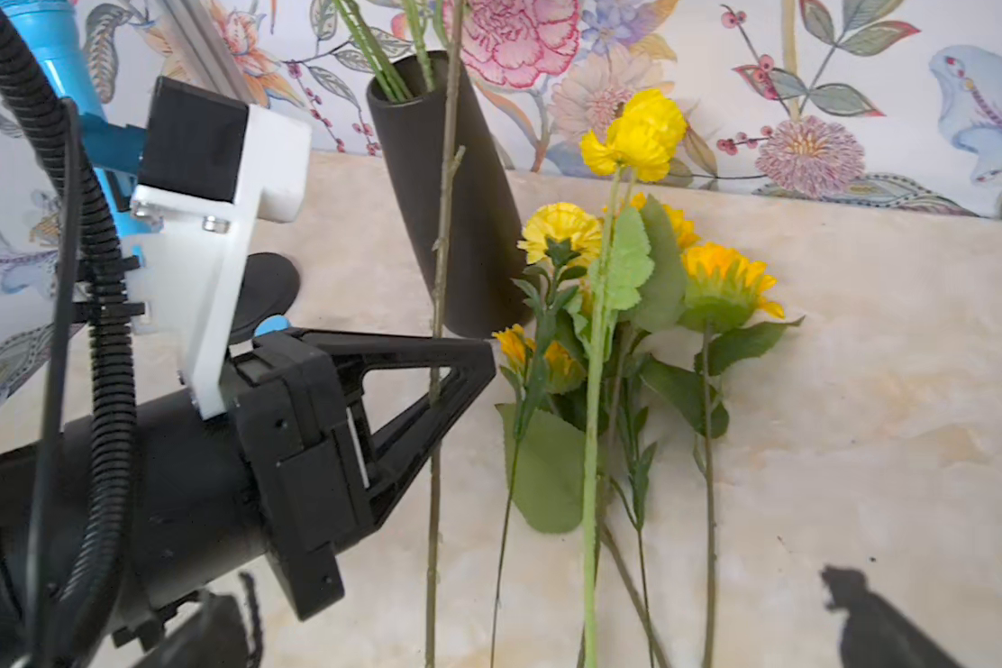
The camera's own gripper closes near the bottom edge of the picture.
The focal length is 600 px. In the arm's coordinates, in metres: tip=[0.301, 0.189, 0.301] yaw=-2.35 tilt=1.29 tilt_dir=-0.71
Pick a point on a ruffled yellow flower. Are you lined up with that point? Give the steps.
Ruffled yellow flower: at (727, 288)
Where the gripper would land, going straight down: below the picture
Error right in the picture ≈ 0.088 m
Error up in the picture ≈ 0.291 m
Picture right, in the arm's axes = (cos(yaw), sin(yaw)) = (cos(-2.35), sin(-2.35)) = (-0.703, -0.711)
Picture up, in the arm's axes = (-sin(yaw), cos(yaw)) = (0.711, -0.703)
Move = error right × picture right + error up × picture up = 0.088 × (-0.703, -0.711) + 0.291 × (0.711, -0.703) = (0.145, -0.267) m
Goal = tip + move = (0.301, 0.189) + (0.145, -0.267) = (0.446, -0.078) m
Distance to move = √(0.145² + (-0.267)²) = 0.304 m
Lined up (within 0.02 m)? 0.304 ≥ 0.02, so no
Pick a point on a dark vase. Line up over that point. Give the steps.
Dark vase: at (487, 303)
Where the gripper would land, going straight down: below the picture
Error right in the picture ≈ -0.098 m
Error up in the picture ≈ 0.320 m
Picture right, in the arm's axes = (cos(yaw), sin(yaw)) = (cos(-2.35), sin(-2.35)) = (-0.703, -0.711)
Picture up, in the arm's axes = (-sin(yaw), cos(yaw)) = (0.711, -0.703)
Move = error right × picture right + error up × picture up = -0.098 × (-0.703, -0.711) + 0.320 × (0.711, -0.703) = (0.296, -0.155) m
Goal = tip + move = (0.301, 0.189) + (0.296, -0.155) = (0.597, 0.034) m
Distance to move = √(0.296² + (-0.155)²) = 0.334 m
Lined up already (within 0.02 m)? 0.334 ≥ 0.02, so no
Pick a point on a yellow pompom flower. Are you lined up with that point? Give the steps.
Yellow pompom flower: at (559, 220)
Where the gripper would land, going straight down: below the picture
Error right in the picture ≈ -0.028 m
Error up in the picture ≈ 0.330 m
Picture right, in the arm's axes = (cos(yaw), sin(yaw)) = (cos(-2.35), sin(-2.35)) = (-0.703, -0.711)
Picture up, in the arm's axes = (-sin(yaw), cos(yaw)) = (0.711, -0.703)
Move = error right × picture right + error up × picture up = -0.028 × (-0.703, -0.711) + 0.330 × (0.711, -0.703) = (0.254, -0.212) m
Goal = tip + move = (0.301, 0.189) + (0.254, -0.212) = (0.555, -0.023) m
Distance to move = √(0.254² + (-0.212)²) = 0.331 m
Lined up (within 0.02 m)? 0.331 ≥ 0.02, so no
